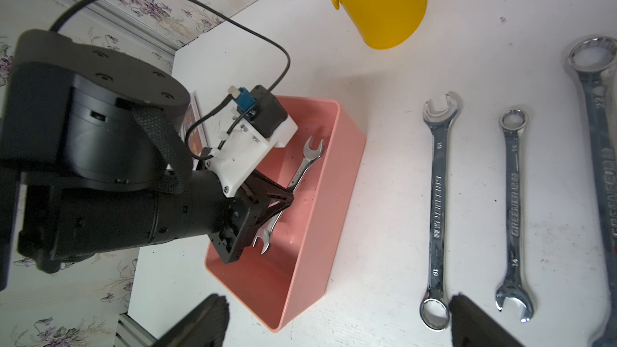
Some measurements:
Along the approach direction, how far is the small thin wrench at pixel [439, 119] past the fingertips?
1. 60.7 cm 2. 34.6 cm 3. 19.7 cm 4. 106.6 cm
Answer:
3. 19.7 cm
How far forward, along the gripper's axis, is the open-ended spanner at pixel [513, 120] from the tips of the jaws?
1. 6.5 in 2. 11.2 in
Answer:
1. 6.5 in
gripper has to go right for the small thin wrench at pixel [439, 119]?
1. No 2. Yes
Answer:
2. Yes
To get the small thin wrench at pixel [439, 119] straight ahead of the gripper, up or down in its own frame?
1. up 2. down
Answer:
1. up
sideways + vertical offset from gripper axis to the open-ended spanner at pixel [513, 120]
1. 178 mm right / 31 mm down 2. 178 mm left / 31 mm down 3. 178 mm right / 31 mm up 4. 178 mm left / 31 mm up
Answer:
3. 178 mm right / 31 mm up
